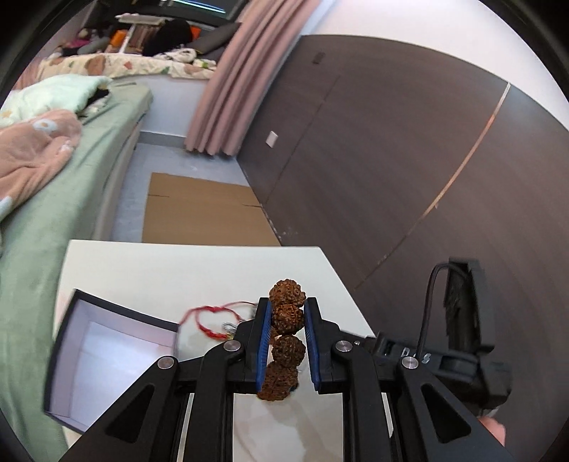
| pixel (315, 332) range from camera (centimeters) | 9 |
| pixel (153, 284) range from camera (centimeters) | 22 |
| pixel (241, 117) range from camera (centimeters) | 134 |
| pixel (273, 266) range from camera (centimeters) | 35 |
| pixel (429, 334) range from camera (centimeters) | 53 |
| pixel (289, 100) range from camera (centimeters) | 113 |
